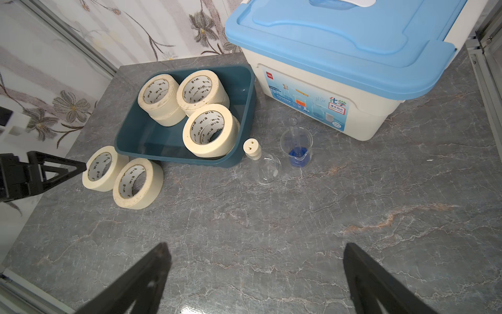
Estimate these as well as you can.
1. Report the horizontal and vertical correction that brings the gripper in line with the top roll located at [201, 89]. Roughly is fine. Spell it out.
Left: fourteen centimetres / up: two centimetres.
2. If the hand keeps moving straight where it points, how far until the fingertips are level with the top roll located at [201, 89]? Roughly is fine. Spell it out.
Forty-two centimetres.
